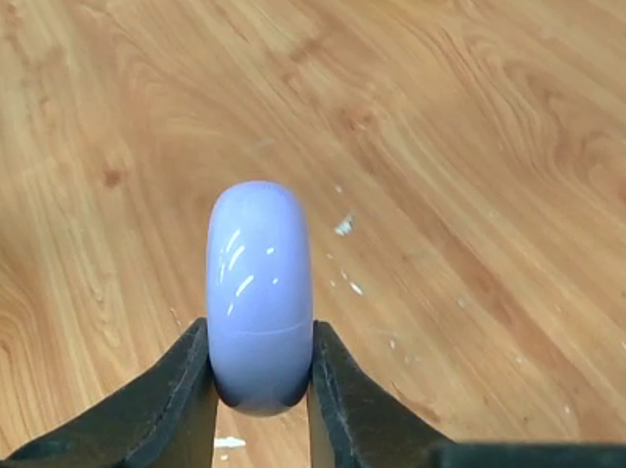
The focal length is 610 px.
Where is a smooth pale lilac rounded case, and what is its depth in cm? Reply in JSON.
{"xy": [257, 297], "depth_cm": 11.0}
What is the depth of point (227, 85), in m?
0.446
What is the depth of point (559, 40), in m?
0.388
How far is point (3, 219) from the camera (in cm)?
42.6
